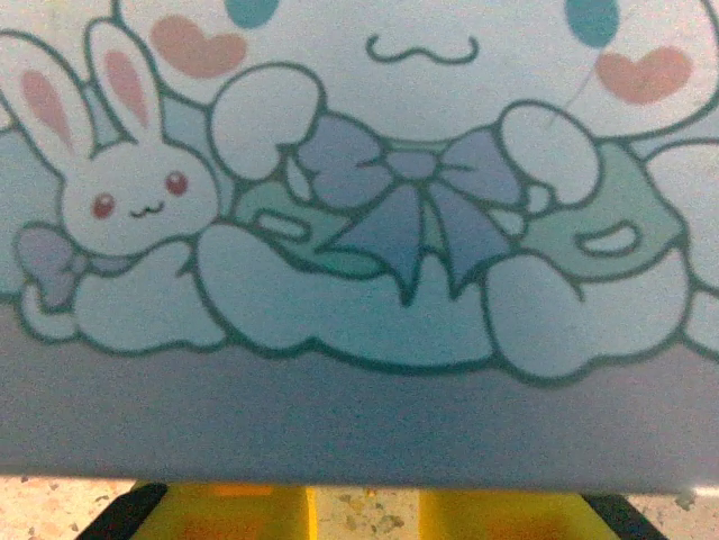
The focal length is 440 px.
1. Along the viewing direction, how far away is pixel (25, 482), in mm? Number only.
102
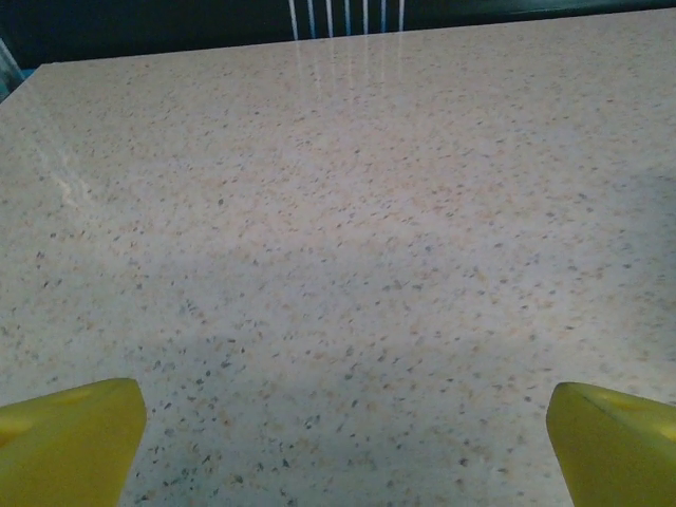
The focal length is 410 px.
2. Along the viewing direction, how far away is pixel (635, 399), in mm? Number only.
80
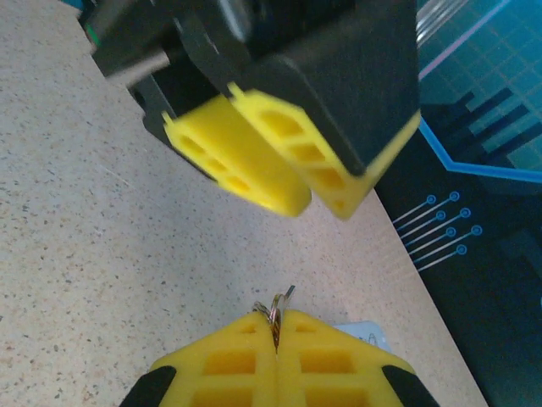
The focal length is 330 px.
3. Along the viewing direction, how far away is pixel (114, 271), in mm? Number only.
272
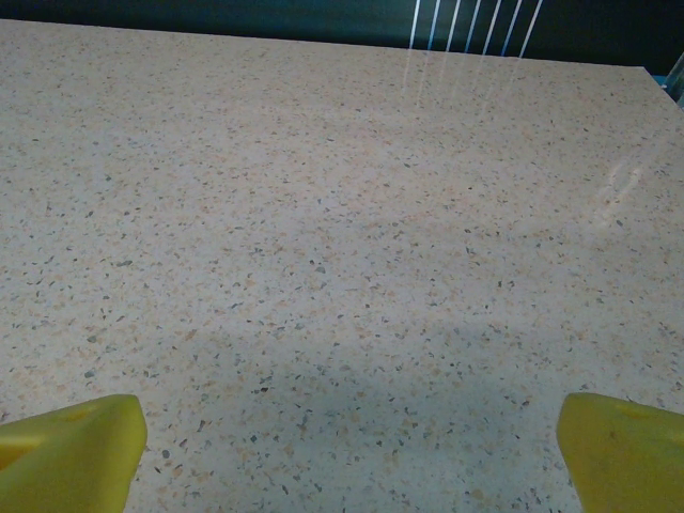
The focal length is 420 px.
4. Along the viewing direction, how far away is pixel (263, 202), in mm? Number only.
250
